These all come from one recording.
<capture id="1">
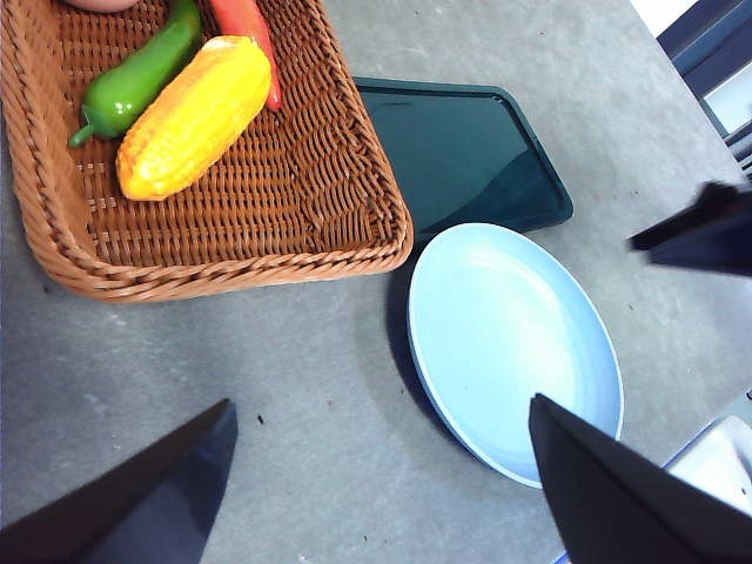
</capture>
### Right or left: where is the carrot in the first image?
left

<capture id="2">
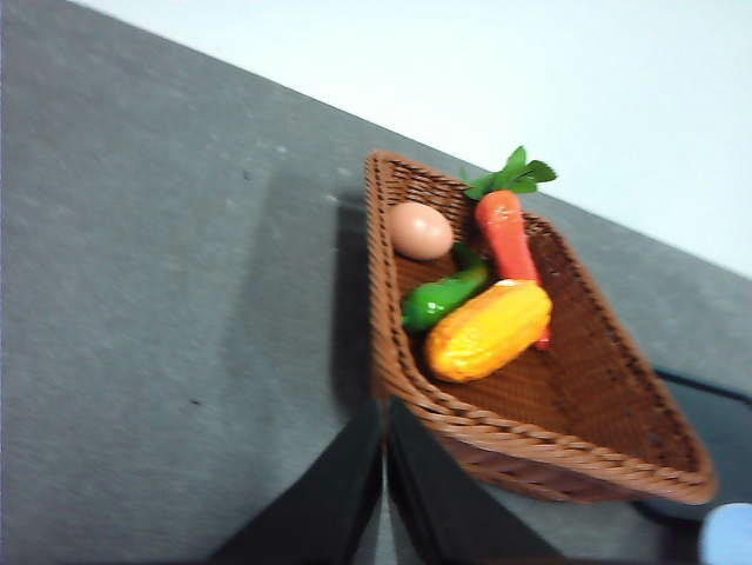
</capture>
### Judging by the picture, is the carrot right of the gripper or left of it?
right

